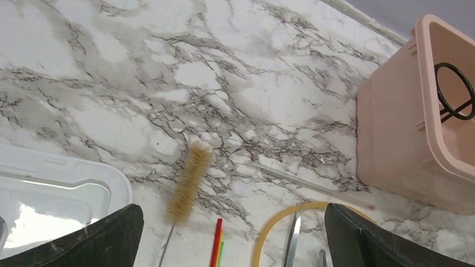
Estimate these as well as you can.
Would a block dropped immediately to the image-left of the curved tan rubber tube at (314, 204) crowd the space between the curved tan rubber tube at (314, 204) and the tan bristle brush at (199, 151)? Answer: Yes
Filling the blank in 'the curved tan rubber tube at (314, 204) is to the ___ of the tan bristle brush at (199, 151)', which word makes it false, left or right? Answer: Left
